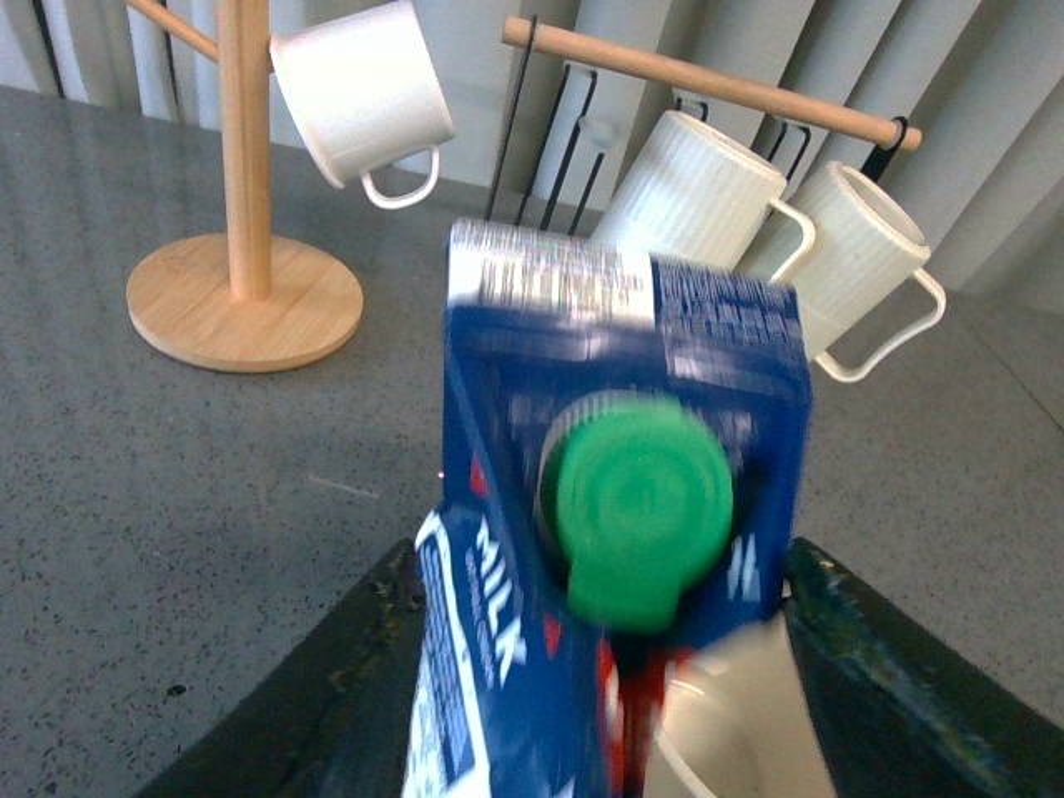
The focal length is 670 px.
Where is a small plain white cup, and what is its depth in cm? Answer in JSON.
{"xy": [359, 92], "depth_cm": 29.8}
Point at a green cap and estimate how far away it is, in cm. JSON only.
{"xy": [635, 499], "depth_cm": 9.1}
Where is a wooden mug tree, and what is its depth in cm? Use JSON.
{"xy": [248, 248], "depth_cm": 36.4}
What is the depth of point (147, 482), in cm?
29.1
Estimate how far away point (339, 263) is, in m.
0.435
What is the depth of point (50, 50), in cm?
50.8
